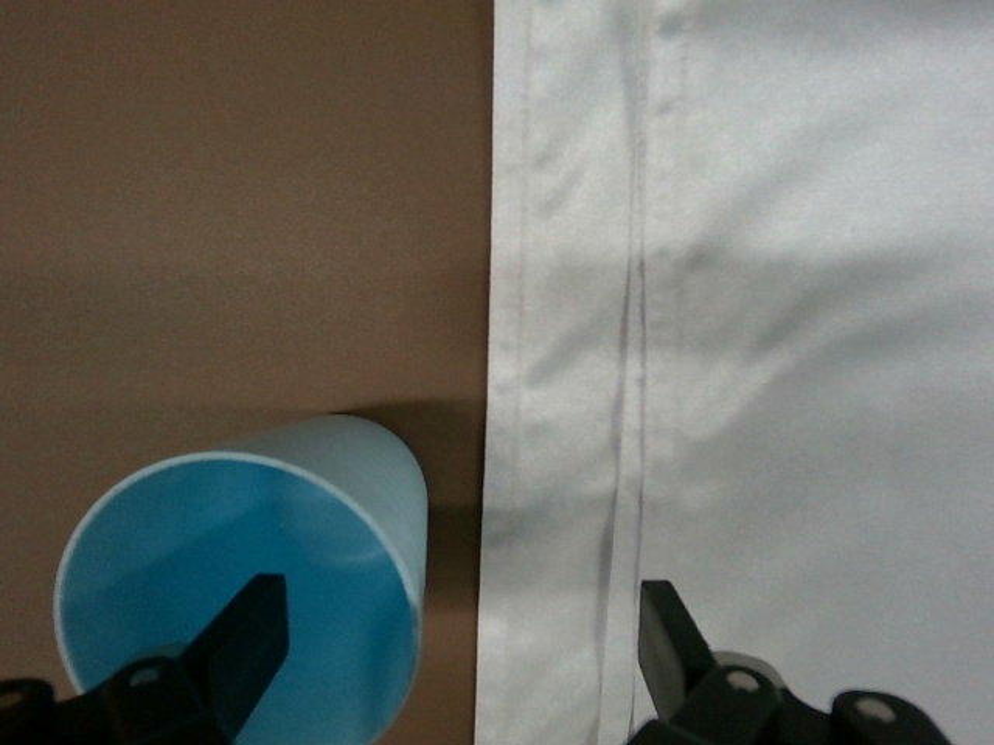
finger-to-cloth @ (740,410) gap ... 10.8 cm
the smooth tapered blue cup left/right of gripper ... Left
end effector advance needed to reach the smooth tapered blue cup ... 4.4 cm
